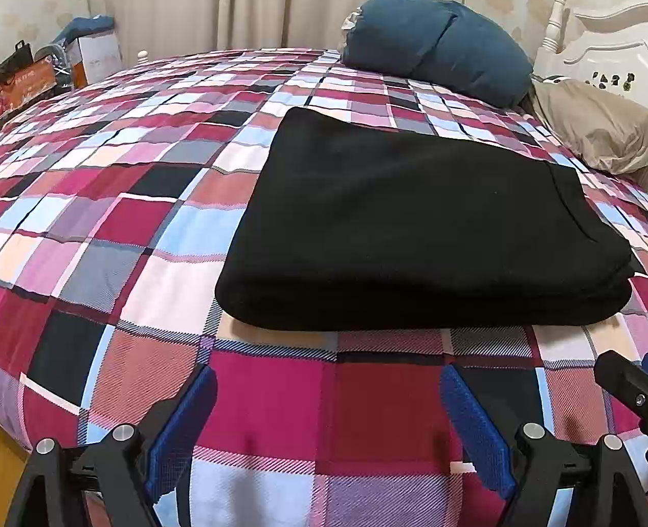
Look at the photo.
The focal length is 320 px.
camera range to the surface at x=554, y=365: 16.2cm
more distant: the surface at x=389, y=38 or the surface at x=88, y=383: the surface at x=389, y=38
the surface at x=209, y=289 or the surface at x=371, y=416 nearer camera: the surface at x=371, y=416
